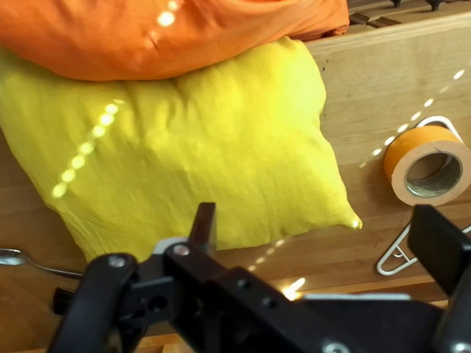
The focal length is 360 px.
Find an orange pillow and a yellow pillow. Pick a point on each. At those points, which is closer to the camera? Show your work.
Orange pillow: pixel (97, 39), depth ≈ 34.6 cm
Yellow pillow: pixel (135, 148), depth ≈ 42.6 cm
Compare the depths: 34.6 < 42.6
Closer to the camera: orange pillow
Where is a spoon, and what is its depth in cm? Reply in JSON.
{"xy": [4, 256], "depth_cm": 66.1}
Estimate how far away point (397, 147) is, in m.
0.546
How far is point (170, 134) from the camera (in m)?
0.420
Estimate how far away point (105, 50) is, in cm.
35.3
